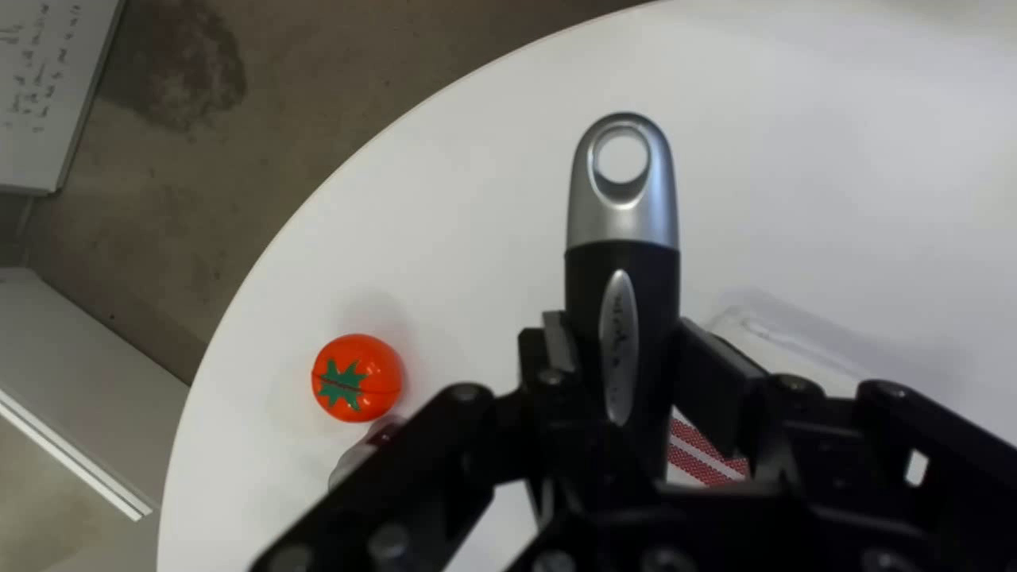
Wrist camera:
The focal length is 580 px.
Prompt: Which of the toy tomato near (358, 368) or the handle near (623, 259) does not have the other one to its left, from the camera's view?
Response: the toy tomato

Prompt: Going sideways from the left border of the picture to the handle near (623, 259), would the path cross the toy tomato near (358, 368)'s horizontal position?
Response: yes

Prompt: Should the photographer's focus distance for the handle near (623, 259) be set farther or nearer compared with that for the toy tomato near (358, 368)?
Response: nearer

